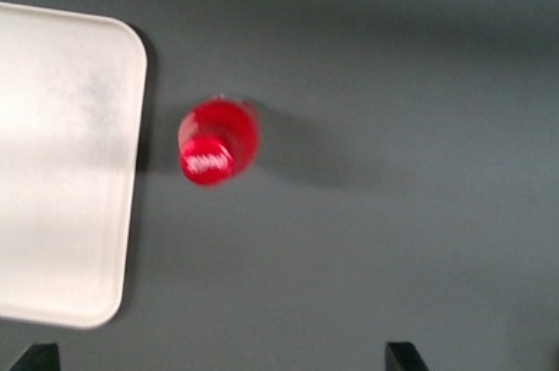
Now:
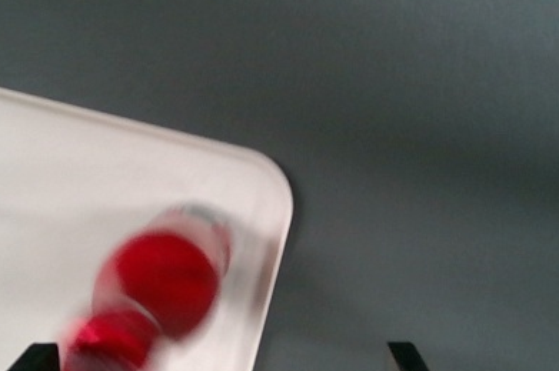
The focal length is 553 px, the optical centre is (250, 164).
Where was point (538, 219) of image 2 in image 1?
[333, 55]
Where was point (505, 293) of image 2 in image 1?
[313, 114]
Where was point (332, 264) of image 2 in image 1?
[181, 105]
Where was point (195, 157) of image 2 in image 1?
[65, 33]
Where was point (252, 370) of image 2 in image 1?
[131, 191]
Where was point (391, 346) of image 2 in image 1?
on the gripper
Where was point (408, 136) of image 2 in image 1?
[227, 0]
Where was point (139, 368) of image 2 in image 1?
moved
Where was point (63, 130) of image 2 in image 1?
out of view
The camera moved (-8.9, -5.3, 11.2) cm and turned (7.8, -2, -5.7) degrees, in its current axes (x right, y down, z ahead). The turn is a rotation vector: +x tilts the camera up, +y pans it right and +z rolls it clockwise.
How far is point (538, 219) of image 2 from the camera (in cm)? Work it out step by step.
Match in image 1: (333, 55)
Lens distortion: small
Without the rotation = (333, 55) rotated by (-7.8, 2, 5.7) degrees = (358, 141)
Disparity in x = 358 - 538 = -180 px
Pixels from centre = 358 - 250 = 108 px
Depth = (focal length · move right - pixels from centre · move ahead) / disparity = (553 · (-8.9) - 108 · 11.2) / (-180) = (-4921.7 - 1209.6) / (-180) = -6131.3 / (-180) = 34.1 cm
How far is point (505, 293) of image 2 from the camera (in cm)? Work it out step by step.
Match in image 1: (313, 114)
Lens distortion: small
Without the rotation = (313, 114) rotated by (-7.8, 2, 5.7) degrees = (333, 197)
Disparity in x = 333 - 505 = -172 px
Pixels from centre = 333 - 250 = 83 px
Depth = (focal length · move right - pixels from centre · move ahead) / disparity = (553 · (-8.9) - 83 · 11.2) / (-172) = (-4921.7 - 929.6) / (-172) = -5851.3 / (-172) = 34.0 cm
